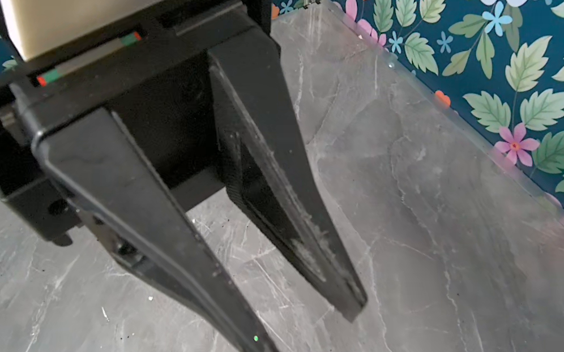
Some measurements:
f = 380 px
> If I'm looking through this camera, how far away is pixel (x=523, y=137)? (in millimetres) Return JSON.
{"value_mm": 539}
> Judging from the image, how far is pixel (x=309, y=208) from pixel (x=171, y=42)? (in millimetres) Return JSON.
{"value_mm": 61}
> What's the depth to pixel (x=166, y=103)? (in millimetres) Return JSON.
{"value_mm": 117}
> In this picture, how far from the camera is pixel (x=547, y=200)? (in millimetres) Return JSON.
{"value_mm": 516}
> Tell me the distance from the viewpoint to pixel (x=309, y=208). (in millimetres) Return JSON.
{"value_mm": 105}
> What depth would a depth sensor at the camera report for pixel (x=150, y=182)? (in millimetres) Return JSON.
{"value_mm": 95}
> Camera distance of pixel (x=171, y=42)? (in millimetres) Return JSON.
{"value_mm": 114}
